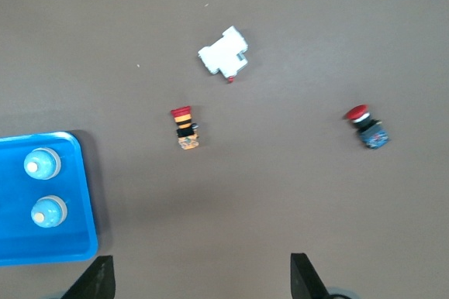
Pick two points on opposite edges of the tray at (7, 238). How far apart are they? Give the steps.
Physical span ~ 26.2 cm
Edge pixels: (27, 135), (35, 263)
Span in the image = sqrt((35 - 27)**2 + (263 - 135)**2) = 128 px
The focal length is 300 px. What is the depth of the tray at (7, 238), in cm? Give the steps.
Distance from the camera = focal length * physical span / span in the image = 300 * 26.2 / 128 = 61.4 cm
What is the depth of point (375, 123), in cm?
52.4
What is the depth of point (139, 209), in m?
0.607
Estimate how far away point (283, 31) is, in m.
0.534
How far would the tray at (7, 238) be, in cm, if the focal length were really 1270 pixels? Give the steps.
Distance from the camera = focal length * physical span / span in the image = 1270 * 26.2 / 128 = 260.0 cm
